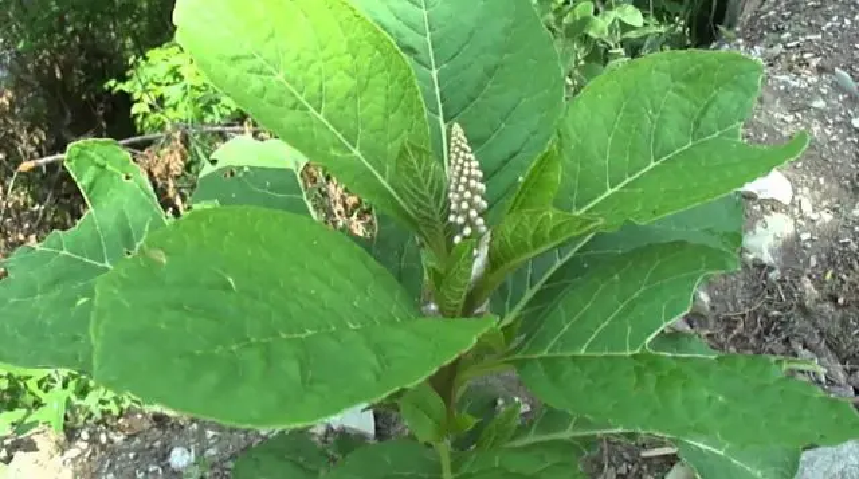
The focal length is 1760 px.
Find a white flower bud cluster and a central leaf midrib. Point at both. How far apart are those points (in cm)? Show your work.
White flower bud cluster: at (465, 188), depth ≈ 78.4 cm
Central leaf midrib: at (585, 209), depth ≈ 81.1 cm
Gap across the image ≈ 5.7 cm
Depth gap = 81.1 - 78.4 = 2.7 cm
Straight-line distance = sqrt(gap across the image^2 + depth gap^2) = sqrt(5.7^2 + 2.7^2) = 6.3 cm
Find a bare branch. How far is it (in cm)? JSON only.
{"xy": [133, 141], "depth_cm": 159.6}
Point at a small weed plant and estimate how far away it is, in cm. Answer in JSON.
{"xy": [172, 91], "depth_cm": 171.0}
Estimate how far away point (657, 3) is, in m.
1.88
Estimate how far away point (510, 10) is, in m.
0.84
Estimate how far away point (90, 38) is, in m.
2.11
